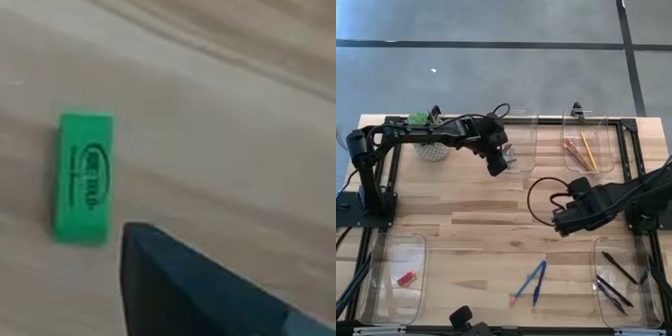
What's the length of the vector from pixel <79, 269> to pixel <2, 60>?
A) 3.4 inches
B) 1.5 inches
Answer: A
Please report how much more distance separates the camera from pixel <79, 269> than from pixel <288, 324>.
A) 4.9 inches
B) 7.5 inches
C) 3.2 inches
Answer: B
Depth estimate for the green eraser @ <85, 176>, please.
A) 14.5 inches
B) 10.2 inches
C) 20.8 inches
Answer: B
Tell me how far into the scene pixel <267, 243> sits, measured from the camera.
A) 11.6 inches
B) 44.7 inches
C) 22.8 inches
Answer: A
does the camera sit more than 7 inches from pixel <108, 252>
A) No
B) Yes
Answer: B
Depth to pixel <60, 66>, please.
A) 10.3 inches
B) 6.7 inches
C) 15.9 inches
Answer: A
